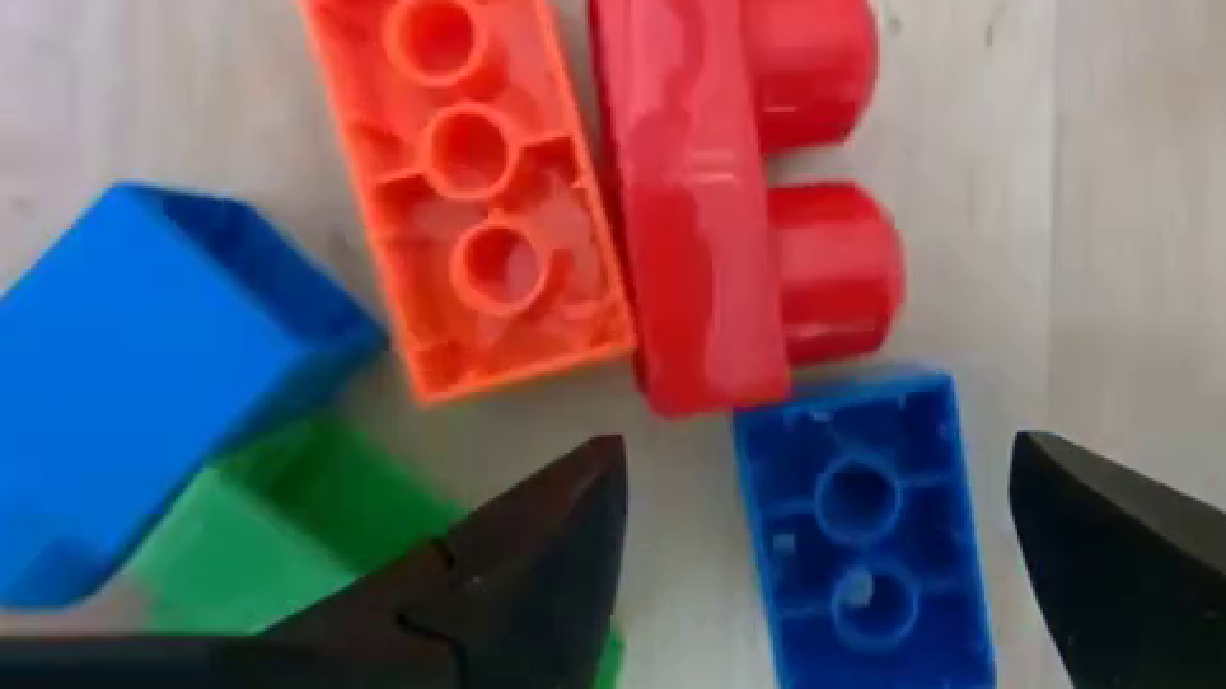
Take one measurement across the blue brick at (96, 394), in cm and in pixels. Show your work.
Real size ≈ 3.3 cm
Edges: (1, 298), (184, 482)
Size in pixels = √((184 − 1)² + (482 − 298)²) = 260 px
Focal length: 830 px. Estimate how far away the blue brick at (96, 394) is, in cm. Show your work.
Distance = focal length × real size ÷ size in pixels = 830 × 3.3 ÷ 260 = 10.5 cm
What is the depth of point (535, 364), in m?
0.12
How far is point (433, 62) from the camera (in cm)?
11.8
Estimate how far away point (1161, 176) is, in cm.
15.0
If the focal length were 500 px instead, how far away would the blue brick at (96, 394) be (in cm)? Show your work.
Distance = focal length × real size ÷ size in pixels = 500 × 3.3 ÷ 260 = 6.3 cm
